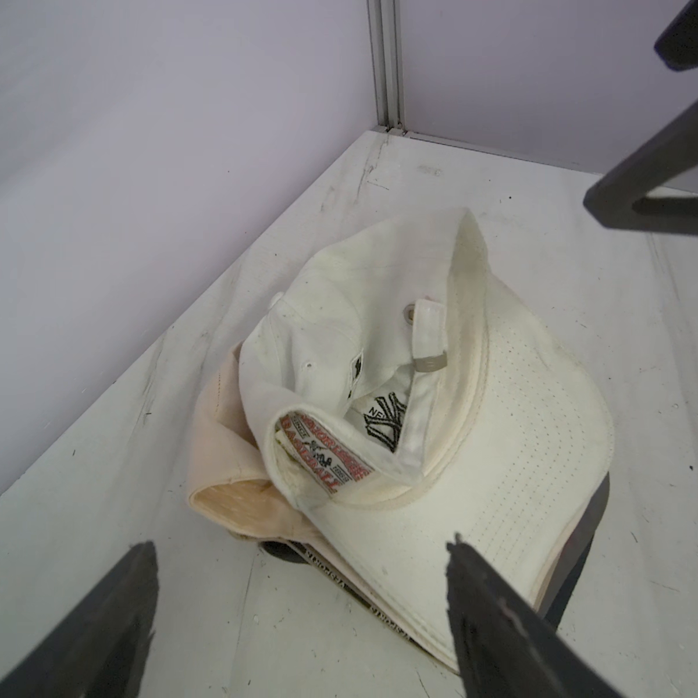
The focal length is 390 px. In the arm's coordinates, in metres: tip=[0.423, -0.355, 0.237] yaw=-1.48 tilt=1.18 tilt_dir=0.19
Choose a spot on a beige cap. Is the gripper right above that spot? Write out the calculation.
Beige cap: pixel (233, 477)
Where the gripper would land: (389, 645)
Gap right in the image ≈ -0.047 m
Gap up in the image ≈ 0.046 m
Image right, in the arm's axes = (cos(yaw), sin(yaw)) = (cos(-1.48), sin(-1.48)) = (0.091, -0.996)
Image up, in the arm's axes = (-sin(yaw), cos(yaw)) = (0.996, 0.091)
Move = gap right · image right + gap up · image up = -0.047 · (0.091, -0.996) + 0.046 · (0.996, 0.091) = (0.042, 0.051) m
New position = tip + move = (0.423, -0.355) + (0.042, 0.051) = (0.465, -0.304) m
Distance to move = √(0.042² + 0.051²) = 0.066 m
Lined up (within 0.02 m)? 0.066 ≥ 0.02, so no
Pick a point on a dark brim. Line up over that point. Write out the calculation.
Dark brim: pixel (585, 531)
Where the gripper would land: (389, 645)
Gap right in the image ≈ 0.132 m
Gap up in the image ≈ 0.050 m
Image right, in the arm's axes = (cos(yaw), sin(yaw)) = (cos(-1.48), sin(-1.48)) = (0.091, -0.996)
Image up, in the arm's axes = (-sin(yaw), cos(yaw)) = (0.996, 0.091)
Move = gap right · image right + gap up · image up = 0.132 · (0.091, -0.996) + 0.050 · (0.996, 0.091) = (0.062, -0.127) m
New position = tip + move = (0.423, -0.355) + (0.062, -0.127) = (0.485, -0.482) m
Distance to move = √(0.062² + (-0.127)²) = 0.141 m
Lined up before the move (within 0.02 m)? 0.141 ≥ 0.02, so no
